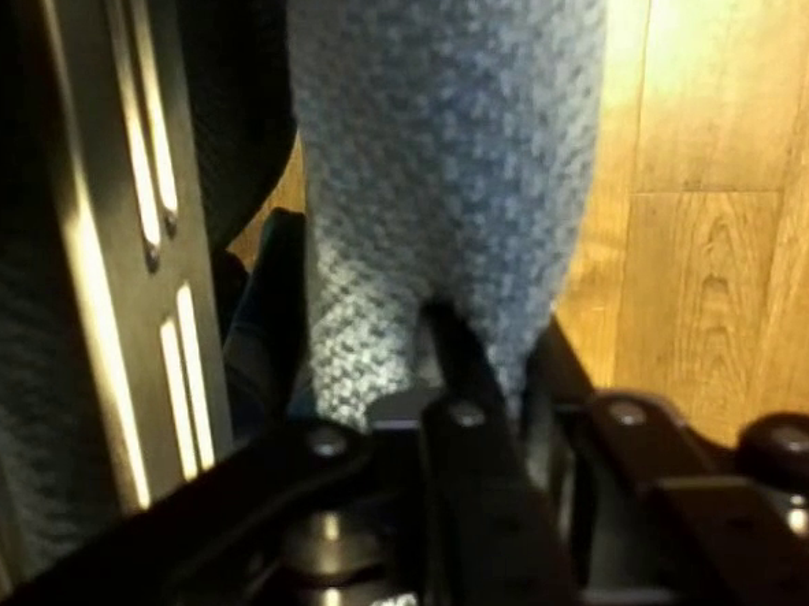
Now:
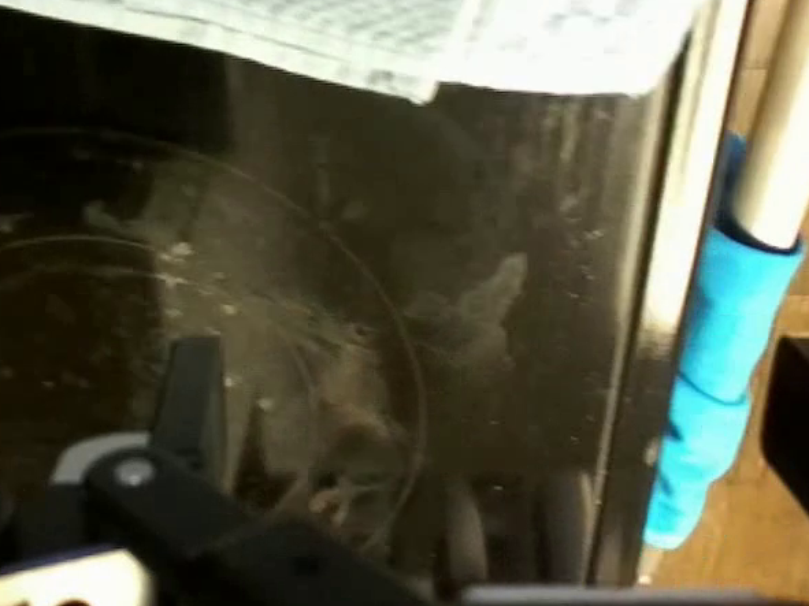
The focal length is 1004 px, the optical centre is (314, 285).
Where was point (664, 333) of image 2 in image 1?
out of view
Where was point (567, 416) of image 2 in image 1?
out of view
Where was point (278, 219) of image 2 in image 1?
out of view
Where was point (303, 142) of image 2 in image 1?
out of view
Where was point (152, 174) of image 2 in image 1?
out of view
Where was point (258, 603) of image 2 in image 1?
on the gripper
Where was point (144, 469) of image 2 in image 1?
on the gripper
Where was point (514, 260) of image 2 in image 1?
out of view
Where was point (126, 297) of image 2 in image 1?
out of view
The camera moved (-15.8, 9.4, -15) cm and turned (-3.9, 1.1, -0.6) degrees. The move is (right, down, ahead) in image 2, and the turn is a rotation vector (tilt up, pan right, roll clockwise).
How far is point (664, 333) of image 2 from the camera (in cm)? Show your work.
Match in image 1: out of view, so can't triangulate
Depth ≈ 32.9 cm
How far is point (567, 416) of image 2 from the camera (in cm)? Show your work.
Match in image 1: out of view, so can't triangulate
Depth ≈ 35.2 cm
